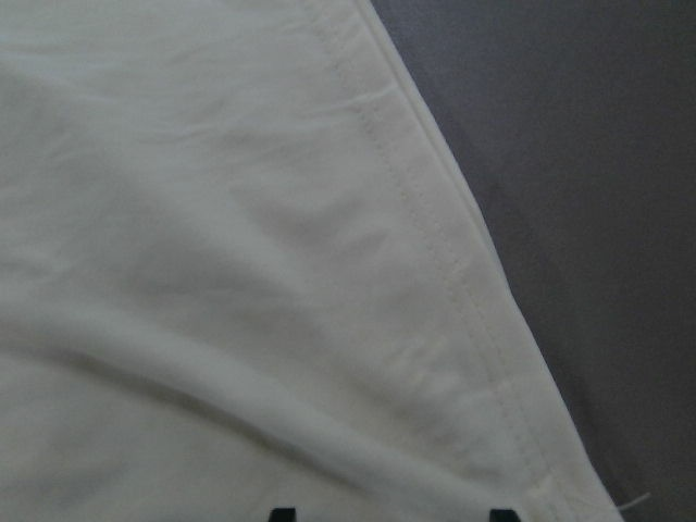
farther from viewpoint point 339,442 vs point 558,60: point 558,60
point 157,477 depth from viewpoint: 16 centimetres
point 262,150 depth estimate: 20 centimetres
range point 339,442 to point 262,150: 11 centimetres
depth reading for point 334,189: 19 centimetres
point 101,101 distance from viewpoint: 20 centimetres
